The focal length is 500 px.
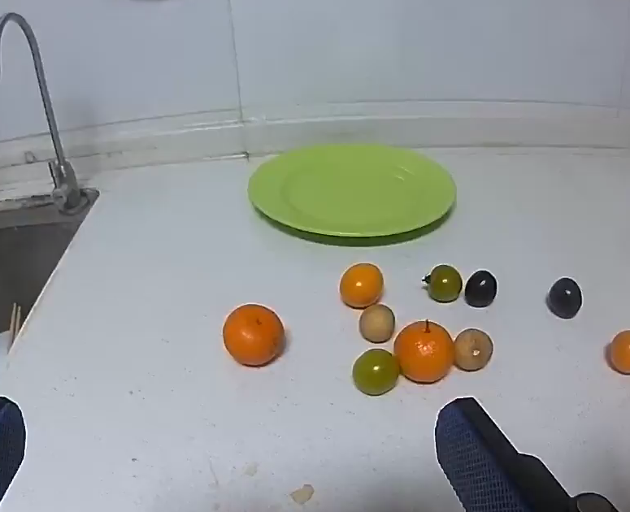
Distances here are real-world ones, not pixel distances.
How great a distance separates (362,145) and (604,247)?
1.020 feet

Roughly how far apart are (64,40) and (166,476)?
1.796 feet

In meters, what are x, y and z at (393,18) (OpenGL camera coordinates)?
(0.108, 0.295, -0.574)

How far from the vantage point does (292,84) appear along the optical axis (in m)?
0.611

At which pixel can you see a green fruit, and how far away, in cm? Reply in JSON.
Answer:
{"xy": [373, 373], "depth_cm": 30.0}

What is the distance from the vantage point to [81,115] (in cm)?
60.0

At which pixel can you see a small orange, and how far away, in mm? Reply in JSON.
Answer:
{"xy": [628, 353], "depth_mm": 301}

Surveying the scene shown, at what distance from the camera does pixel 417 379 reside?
0.308m

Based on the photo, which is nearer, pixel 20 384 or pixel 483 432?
pixel 483 432

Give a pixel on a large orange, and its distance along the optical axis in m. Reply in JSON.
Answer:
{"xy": [255, 332], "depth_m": 0.316}

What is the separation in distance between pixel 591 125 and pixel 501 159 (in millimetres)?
190

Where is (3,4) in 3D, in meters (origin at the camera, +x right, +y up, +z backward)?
(-0.389, 0.334, -0.496)

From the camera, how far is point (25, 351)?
33.5 cm

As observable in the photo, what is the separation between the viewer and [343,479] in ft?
0.841

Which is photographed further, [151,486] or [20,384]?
[20,384]

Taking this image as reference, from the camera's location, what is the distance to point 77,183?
0.603 m

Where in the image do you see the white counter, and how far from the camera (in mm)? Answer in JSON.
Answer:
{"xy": [154, 502], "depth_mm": 239}

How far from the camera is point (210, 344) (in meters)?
0.348

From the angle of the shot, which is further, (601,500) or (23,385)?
(23,385)

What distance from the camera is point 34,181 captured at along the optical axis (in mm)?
611

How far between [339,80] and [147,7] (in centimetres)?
25.8

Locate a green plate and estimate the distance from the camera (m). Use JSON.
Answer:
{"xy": [353, 195], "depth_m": 0.529}
